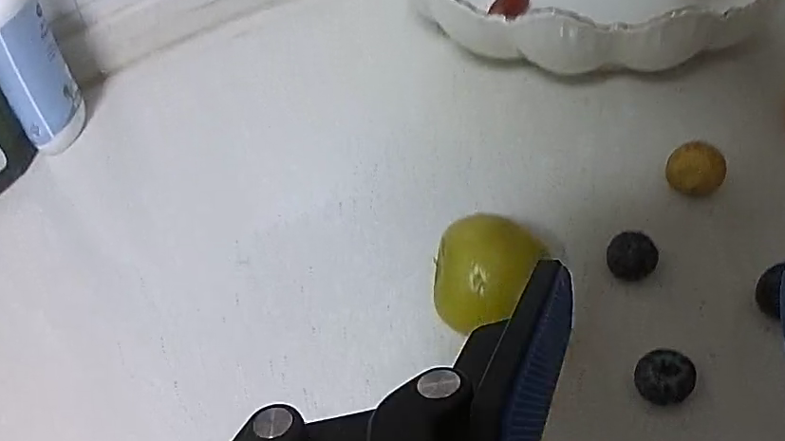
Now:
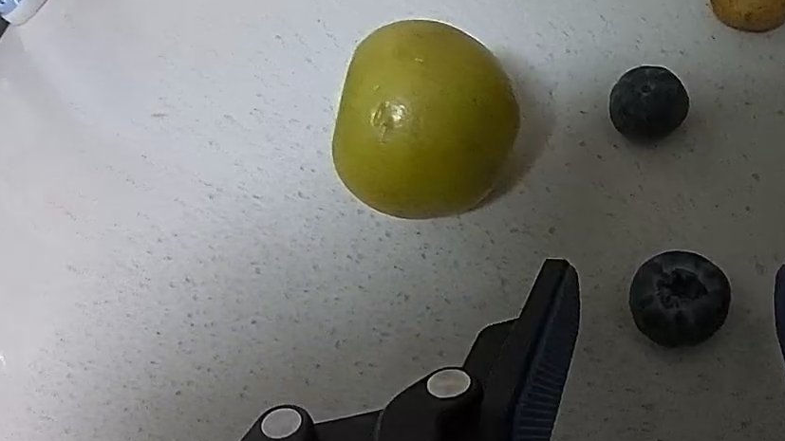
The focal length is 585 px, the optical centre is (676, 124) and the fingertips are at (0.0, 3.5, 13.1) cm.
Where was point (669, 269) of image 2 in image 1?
[657, 359]
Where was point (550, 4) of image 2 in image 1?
[549, 183]
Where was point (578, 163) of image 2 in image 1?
[588, 298]
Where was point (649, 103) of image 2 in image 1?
[633, 256]
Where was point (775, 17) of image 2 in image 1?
[711, 186]
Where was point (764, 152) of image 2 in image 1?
[709, 284]
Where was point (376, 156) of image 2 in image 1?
[473, 303]
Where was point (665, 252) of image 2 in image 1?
[653, 351]
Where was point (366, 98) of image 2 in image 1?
[464, 267]
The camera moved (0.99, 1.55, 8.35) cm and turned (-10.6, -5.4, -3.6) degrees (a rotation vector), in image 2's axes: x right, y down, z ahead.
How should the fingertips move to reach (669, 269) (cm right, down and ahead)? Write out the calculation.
Match in image 1: (657, 359)
Lens distortion: too large to triangulate
Depth by eye: about 12.6 cm
Right of the camera = (x - centre x) * depth / focal length = (669 - 676) * 12.6 / 585 = -0.2 cm
Down from the camera = (y - centre y) * depth / focal length = (269 - 124) * 12.6 / 585 = 3.1 cm
Offset = (right, down, depth) - fingertips = (-0.2, 3.1, 12.6) - (0.0, 3.5, 13.1) = (-0.2, -0.4, -0.5) cm
Between the fingers? yes
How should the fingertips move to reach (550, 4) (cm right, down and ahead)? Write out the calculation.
Match in image 1: (549, 183)
Lens distortion: too large to triangulate
Depth by eye: about 19.6 cm
Right of the camera: about -4.4 cm
Down from the camera: about -4.2 cm
Offset = (right, down, depth) - fingertips = (-4.4, -4.2, 19.6) - (0.0, 3.5, 13.1) = (-4.4, -7.7, 6.5) cm
Between the fingers? no
